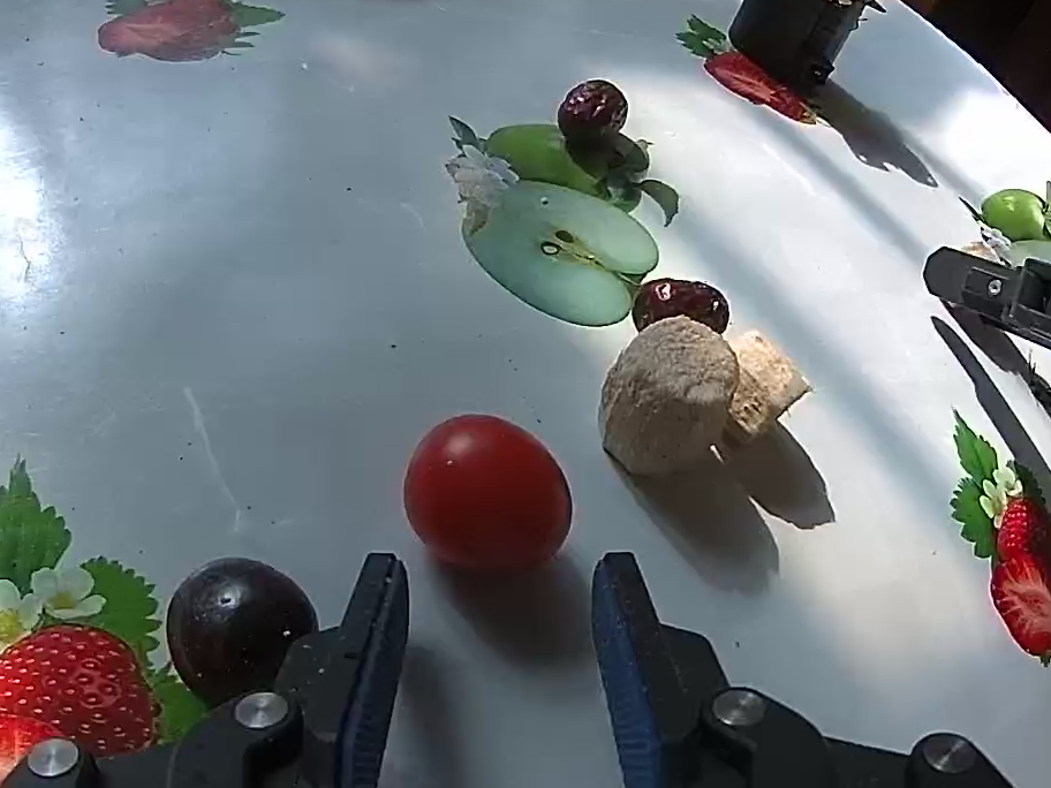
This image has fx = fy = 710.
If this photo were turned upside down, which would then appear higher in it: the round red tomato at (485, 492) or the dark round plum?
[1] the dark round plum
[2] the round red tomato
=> 1
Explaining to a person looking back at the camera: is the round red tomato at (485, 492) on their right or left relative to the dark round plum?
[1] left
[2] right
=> 1
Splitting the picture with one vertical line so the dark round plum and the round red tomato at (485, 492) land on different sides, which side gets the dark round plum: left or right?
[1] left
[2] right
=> 1
